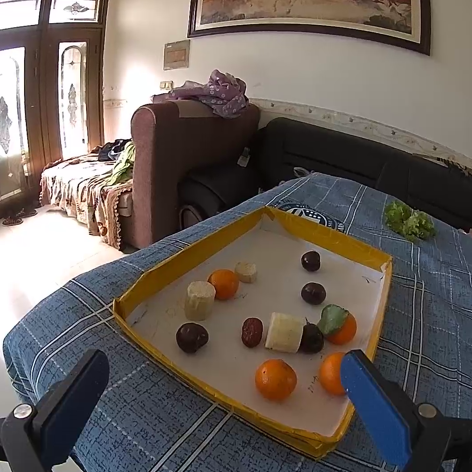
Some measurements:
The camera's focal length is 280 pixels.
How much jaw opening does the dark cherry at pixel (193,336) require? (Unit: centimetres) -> Maybe 2.8 centimetres.
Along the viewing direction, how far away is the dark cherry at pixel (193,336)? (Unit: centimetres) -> Its depth is about 23.5 centimetres.
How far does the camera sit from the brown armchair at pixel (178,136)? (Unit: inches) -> Looks like 49.9 inches.
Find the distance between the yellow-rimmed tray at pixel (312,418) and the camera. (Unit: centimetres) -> I'd say 19.4 centimetres.
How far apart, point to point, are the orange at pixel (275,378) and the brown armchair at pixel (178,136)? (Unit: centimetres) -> Just about 134.3 centimetres.
